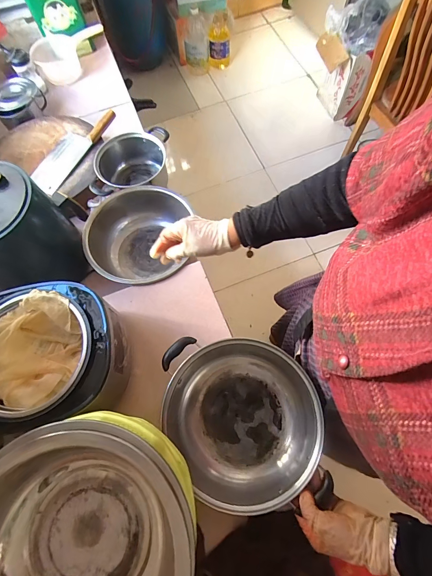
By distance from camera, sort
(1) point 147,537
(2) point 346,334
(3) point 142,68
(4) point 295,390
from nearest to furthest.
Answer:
(2) point 346,334 < (1) point 147,537 < (4) point 295,390 < (3) point 142,68

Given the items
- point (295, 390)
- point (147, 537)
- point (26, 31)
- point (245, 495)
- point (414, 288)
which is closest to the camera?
point (414, 288)

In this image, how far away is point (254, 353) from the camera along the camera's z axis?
1.863 feet

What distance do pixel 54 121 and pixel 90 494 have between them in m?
1.035

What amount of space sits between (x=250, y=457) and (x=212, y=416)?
0.099m

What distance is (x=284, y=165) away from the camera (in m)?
1.719

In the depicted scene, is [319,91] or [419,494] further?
[319,91]

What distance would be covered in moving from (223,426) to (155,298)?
30.2cm

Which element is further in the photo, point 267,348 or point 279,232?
point 267,348

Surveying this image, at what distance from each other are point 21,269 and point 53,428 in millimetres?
416

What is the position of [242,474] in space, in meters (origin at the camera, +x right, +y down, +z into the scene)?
(0.047, 0.329, 0.522)

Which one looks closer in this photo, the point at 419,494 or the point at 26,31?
the point at 419,494

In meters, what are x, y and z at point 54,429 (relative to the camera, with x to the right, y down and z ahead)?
(-0.210, 0.185, 0.385)

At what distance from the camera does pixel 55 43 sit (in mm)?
1101

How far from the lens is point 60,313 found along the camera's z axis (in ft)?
1.650

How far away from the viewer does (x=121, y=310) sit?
25.71 inches

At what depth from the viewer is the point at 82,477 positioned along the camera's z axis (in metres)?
0.440

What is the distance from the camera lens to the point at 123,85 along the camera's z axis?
112.5 cm

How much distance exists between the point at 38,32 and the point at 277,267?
131.5 centimetres

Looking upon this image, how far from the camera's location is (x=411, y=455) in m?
0.231

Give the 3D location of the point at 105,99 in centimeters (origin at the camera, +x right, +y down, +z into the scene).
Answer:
(-40.5, -69.0, 110.1)

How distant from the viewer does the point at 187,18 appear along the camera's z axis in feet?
6.135

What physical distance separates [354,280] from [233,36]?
2384mm
